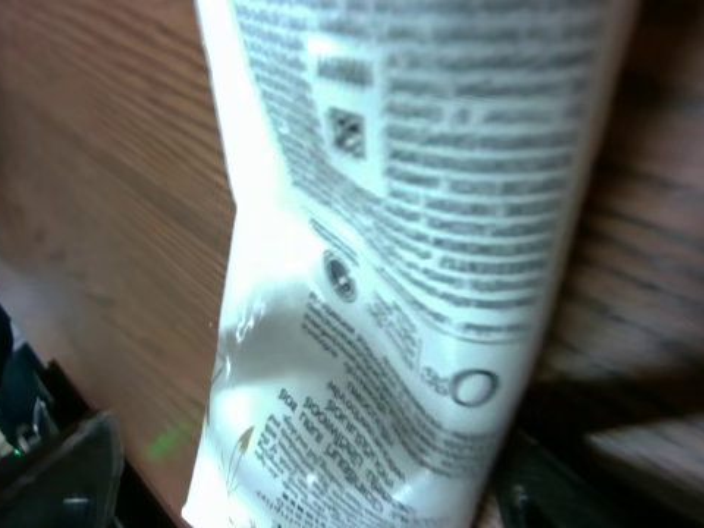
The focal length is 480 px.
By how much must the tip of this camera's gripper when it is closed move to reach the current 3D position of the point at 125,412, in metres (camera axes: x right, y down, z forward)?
(-0.143, 0.066, 0.212)

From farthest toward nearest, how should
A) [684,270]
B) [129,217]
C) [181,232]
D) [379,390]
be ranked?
[129,217]
[181,232]
[379,390]
[684,270]

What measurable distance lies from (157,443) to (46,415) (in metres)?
0.214

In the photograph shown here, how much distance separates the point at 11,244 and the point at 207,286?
31.0 cm

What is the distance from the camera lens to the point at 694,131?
2.46 inches

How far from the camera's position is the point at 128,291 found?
21.6 cm

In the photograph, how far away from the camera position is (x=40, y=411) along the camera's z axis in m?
0.423

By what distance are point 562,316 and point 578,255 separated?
11mm

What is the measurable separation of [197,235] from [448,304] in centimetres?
10.4

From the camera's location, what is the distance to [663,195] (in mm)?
67

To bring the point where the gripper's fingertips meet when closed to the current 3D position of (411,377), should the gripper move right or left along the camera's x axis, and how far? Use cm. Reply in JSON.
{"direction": "right", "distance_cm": 2.0}

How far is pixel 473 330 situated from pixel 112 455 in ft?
0.231

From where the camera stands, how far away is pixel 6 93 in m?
0.230

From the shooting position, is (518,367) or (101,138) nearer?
(518,367)

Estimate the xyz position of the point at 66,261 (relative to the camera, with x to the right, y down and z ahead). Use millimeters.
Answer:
(-170, -1, 267)

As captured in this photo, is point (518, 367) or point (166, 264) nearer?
point (518, 367)

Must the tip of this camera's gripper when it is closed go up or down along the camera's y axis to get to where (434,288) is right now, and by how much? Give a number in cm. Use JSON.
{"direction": "up", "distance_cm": 3.1}

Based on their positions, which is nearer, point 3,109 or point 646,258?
point 646,258

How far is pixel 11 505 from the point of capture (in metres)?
0.057

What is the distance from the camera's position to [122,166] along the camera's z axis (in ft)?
0.556

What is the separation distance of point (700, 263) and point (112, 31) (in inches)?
6.21

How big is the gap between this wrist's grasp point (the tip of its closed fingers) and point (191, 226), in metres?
0.086

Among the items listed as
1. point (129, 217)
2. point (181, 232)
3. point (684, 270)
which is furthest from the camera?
point (129, 217)

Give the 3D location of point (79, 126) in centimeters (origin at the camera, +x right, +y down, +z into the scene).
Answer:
(-11.1, -5.6, 18.3)

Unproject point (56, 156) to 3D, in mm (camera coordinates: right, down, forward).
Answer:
(-142, -52, 215)

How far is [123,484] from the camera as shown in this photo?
1.164 ft

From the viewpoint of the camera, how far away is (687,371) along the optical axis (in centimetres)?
7.4
